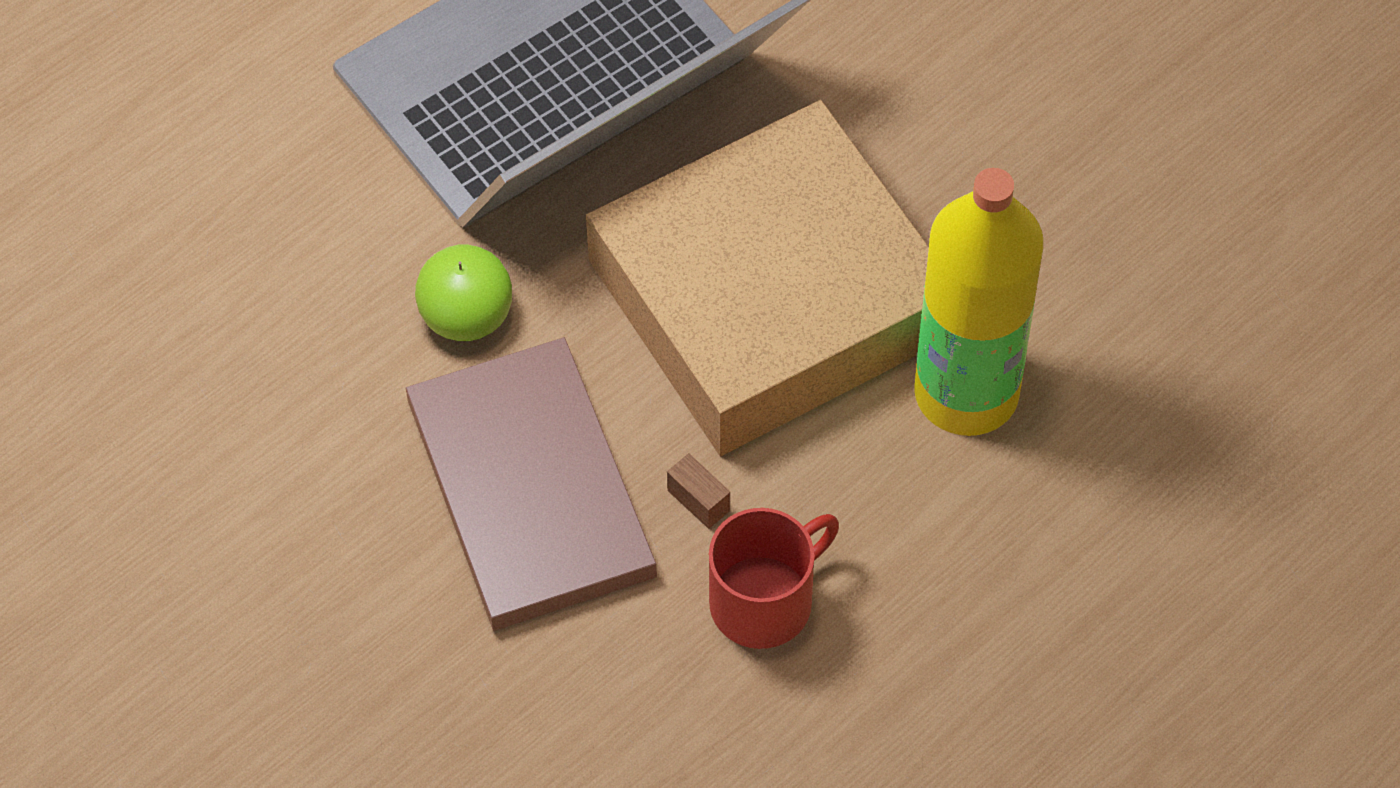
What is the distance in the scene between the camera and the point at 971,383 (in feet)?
8.583

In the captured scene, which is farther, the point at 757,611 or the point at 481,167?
the point at 481,167

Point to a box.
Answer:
(766,275)

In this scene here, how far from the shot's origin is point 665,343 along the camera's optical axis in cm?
267.3

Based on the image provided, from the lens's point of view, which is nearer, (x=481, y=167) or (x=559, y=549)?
(x=559, y=549)

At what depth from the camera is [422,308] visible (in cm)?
270.0

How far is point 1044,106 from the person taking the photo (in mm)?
2855

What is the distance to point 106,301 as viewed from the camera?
108.69 inches

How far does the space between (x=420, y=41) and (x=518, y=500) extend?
47.8 centimetres

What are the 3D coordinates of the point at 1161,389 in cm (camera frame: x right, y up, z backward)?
(38.5, 0.4, -271.2)

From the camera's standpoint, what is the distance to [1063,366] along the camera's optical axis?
2724mm

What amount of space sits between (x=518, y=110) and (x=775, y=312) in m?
0.335

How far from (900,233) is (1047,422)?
0.653 feet

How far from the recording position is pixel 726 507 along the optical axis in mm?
2646

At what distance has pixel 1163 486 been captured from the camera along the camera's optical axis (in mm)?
2667

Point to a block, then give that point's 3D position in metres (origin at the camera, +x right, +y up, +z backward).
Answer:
(698, 491), at (-0.001, -0.079, -2.629)

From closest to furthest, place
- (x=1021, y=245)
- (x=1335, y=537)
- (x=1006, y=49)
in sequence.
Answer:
(x=1021, y=245), (x=1335, y=537), (x=1006, y=49)

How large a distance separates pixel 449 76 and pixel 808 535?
0.585 meters

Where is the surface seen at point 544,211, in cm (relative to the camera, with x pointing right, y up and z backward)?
(-13.4, 15.8, -280.3)
